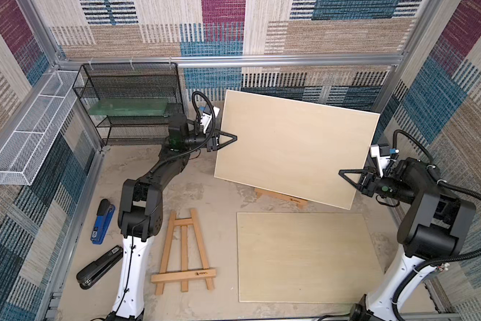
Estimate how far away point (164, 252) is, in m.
0.89
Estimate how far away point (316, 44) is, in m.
0.94
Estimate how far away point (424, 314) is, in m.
0.82
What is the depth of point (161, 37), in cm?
90.7
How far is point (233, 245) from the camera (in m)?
0.93
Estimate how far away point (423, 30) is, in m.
0.87
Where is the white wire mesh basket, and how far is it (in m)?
(21, 153), 0.732 m
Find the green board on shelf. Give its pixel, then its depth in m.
(104, 106), 1.003 m
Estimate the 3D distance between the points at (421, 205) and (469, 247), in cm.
36.6
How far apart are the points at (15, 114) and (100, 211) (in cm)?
38.7
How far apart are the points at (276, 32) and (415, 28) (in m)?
0.44
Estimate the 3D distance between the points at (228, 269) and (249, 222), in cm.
18.3
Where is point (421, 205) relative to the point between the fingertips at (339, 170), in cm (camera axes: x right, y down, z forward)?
3.7, 6.6, -29.1
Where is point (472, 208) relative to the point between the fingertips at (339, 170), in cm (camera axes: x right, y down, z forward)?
11.8, 6.9, -31.2
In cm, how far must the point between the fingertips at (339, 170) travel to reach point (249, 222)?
34.9
